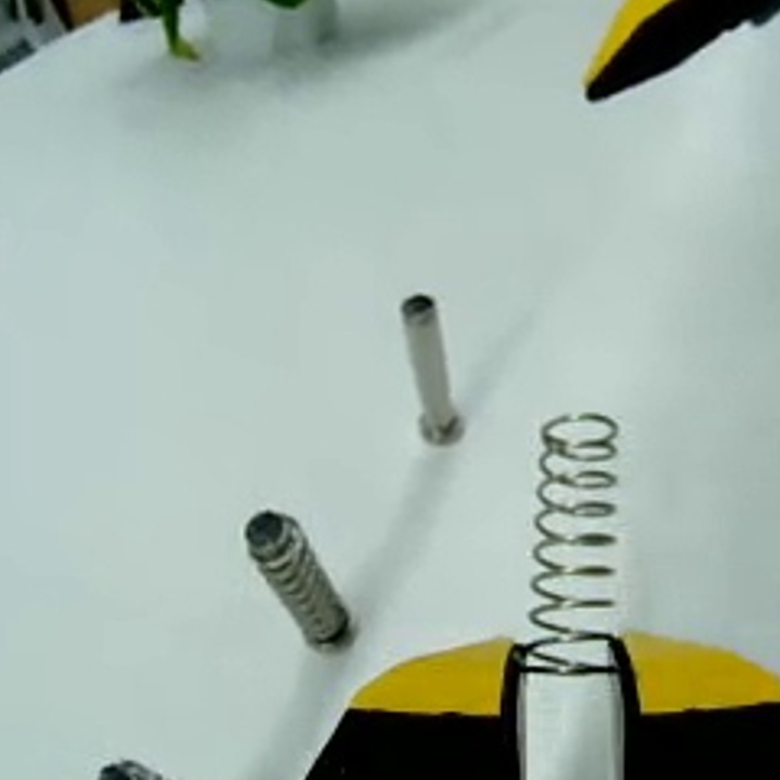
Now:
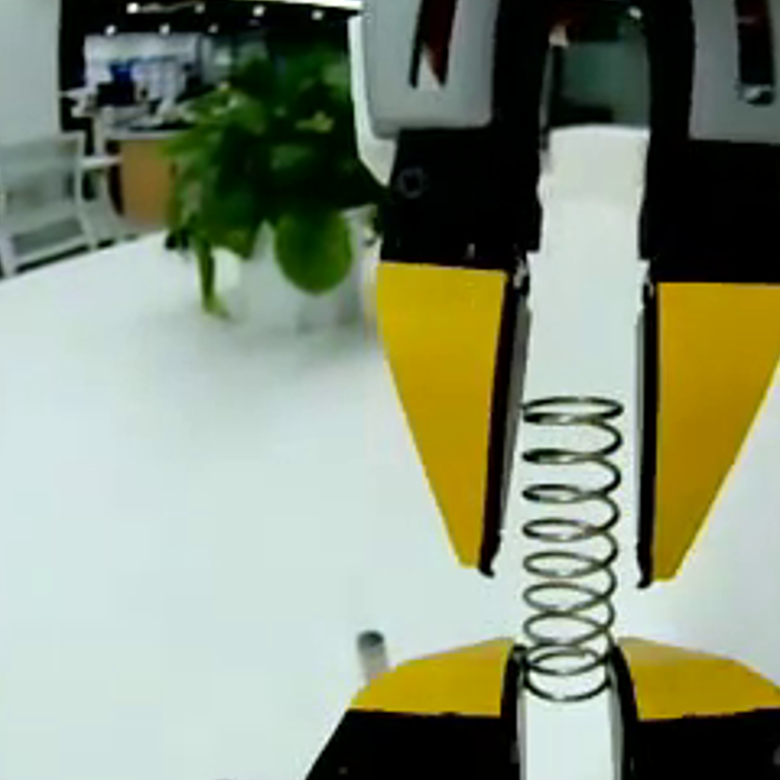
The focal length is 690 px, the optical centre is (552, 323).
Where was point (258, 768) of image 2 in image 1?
[298, 502]
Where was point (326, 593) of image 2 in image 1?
[348, 291]
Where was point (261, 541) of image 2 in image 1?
[266, 253]
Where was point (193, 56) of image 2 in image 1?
out of view
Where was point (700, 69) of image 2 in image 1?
moved
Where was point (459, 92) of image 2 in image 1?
moved
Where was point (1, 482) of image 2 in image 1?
out of view
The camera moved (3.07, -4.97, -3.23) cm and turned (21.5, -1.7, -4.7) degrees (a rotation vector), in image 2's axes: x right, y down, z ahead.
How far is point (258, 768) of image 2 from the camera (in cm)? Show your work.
In image 1: (298, 502)
Lens distortion: too large to triangulate
Estimated depth ~ 22.4 cm
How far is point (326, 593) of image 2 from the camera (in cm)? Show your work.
In image 1: (348, 291)
Lens distortion: too large to triangulate
Estimated depth ~ 33.5 cm
